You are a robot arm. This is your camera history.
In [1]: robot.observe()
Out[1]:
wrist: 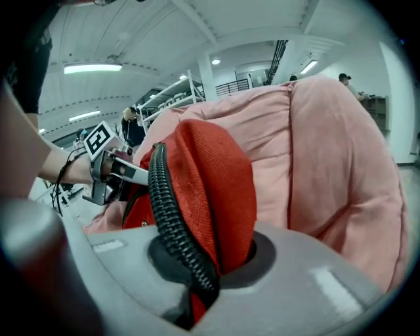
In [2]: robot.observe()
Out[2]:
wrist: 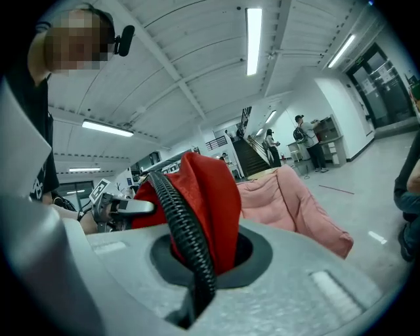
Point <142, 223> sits 147 mm from the camera.
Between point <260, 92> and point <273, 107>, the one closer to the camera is point <260, 92>.
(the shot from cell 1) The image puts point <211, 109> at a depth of 274 mm.
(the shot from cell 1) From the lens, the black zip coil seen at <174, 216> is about 57 mm away.
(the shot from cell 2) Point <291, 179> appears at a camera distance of 609 mm.
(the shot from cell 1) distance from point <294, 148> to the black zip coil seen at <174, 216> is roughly 253 mm
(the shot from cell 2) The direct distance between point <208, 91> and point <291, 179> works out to 2562 mm.
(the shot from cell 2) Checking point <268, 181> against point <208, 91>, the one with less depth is point <268, 181>.
